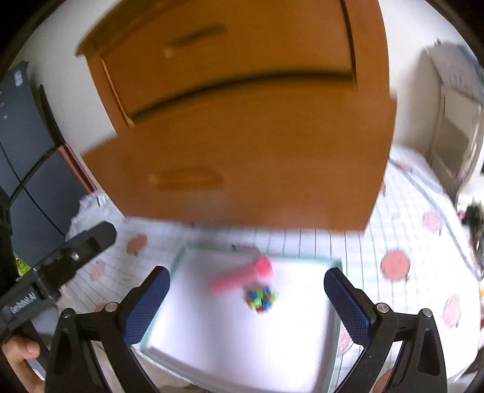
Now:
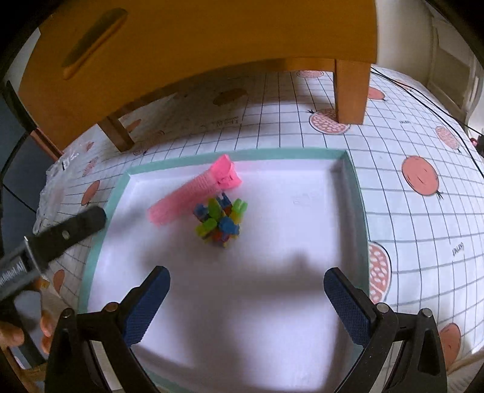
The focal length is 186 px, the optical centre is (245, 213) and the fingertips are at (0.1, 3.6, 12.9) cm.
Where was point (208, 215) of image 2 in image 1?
[256, 296]
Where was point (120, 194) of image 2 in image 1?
[180, 262]
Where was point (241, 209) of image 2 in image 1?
[276, 295]
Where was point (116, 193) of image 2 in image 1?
[177, 260]
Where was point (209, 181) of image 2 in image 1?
[255, 274]
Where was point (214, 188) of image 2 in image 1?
[256, 278]
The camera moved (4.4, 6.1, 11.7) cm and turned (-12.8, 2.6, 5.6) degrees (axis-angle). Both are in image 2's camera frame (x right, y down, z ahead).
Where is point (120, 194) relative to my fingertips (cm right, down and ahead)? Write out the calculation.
Match in image 1: (180, 262)
Lens distortion: too large to triangulate
Depth by eye ≈ 22.8 cm
Right of the camera ≈ -18.3 cm
Down from the camera ≈ -2.8 cm
From the fingertips = (right, down, depth) - fingertips = (-18.3, -2.8, 22.8) - (0.1, 3.6, 12.9) = (-18.4, -6.4, 9.9) cm
Is that point where the fingertips would close? no
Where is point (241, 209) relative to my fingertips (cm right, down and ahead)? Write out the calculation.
Match in image 1: (276, 295)
Lens distortion: too large to triangulate
Depth by eye ≈ 14.9 cm
Right of the camera = (x - centre x) · depth / focal length = (241 - 245) · 14.9 / 186 = -0.3 cm
Down from the camera = (y - centre y) · depth / focal length = (209 - 213) · 14.9 / 186 = -0.3 cm
From the fingertips = (right, down, depth) - fingertips = (-0.3, -0.3, 14.9) - (0.1, 3.6, 12.9) = (-0.4, -3.9, 2.0) cm
Is that point where the fingertips would close? no
